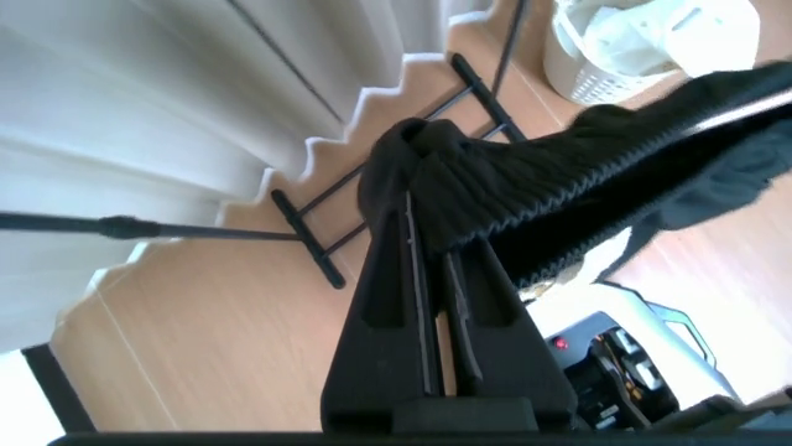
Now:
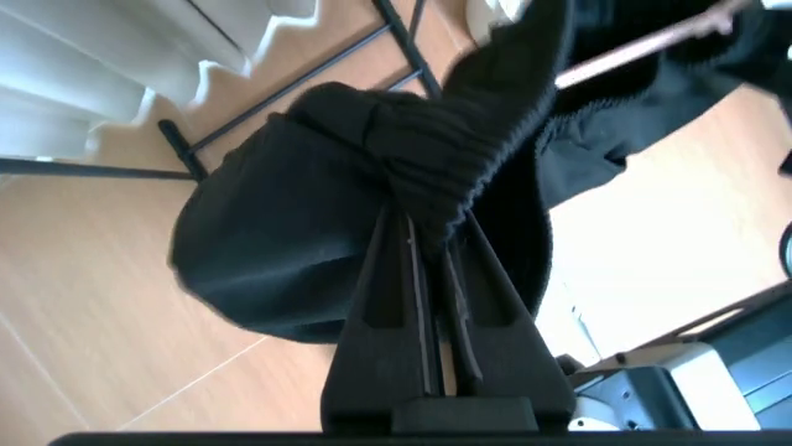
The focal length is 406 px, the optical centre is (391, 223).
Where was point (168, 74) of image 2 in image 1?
[282, 151]
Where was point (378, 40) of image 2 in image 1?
[461, 101]
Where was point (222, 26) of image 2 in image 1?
[327, 105]
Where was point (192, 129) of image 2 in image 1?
[299, 196]
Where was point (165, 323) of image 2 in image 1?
[276, 377]
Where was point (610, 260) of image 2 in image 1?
[739, 302]
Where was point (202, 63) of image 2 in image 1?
[308, 140]
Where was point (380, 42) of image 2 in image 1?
[464, 103]
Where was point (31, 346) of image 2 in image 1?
[165, 397]
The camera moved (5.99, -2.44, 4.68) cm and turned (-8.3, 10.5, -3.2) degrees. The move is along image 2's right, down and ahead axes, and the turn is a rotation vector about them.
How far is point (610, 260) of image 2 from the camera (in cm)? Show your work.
In image 1: (739, 302)
Lens distortion: small
Without the rotation = (739, 302) rotated by (8.3, -10.5, 3.2) degrees = (619, 251)
Shift in x = 619 - 610 = 9 px, too small to triangulate
Estimated depth ≈ 132.4 cm
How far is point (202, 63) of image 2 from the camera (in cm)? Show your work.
In image 1: (308, 140)
Lens distortion: small
Without the rotation = (308, 140) rotated by (8.3, -10.5, 3.2) degrees = (228, 62)
Shift in x = 228 - 202 = 26 px
Pixels from centre = 228 - 391 = -163 px
Depth = (focal length × move right - pixels from centre × move ahead) / shift = (406 × 5.99 - (-163) × 4.68) / 26 = (2431.94 - (-762.84)) / 26 = 3194.78 / 26 = 122.9 cm
